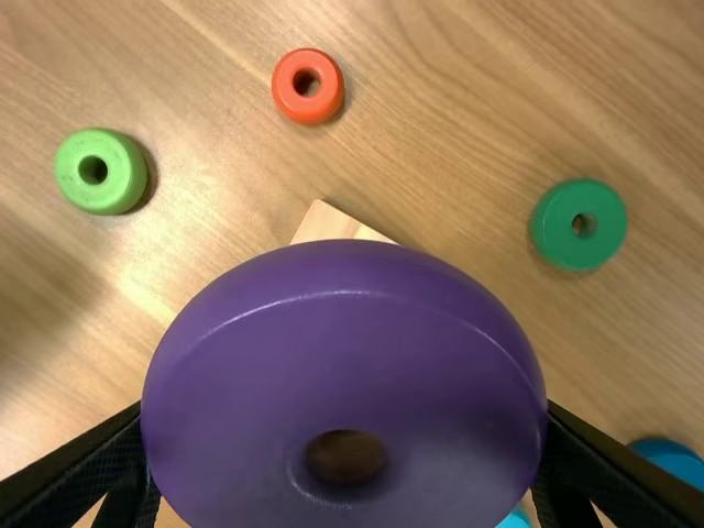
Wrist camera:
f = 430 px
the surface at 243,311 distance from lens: 2.6 inches.
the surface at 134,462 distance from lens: 2.7 inches.
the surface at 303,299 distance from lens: 2.5 inches.
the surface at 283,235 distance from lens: 11.1 inches.
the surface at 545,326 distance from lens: 11.4 inches.
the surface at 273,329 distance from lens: 2.6 inches.
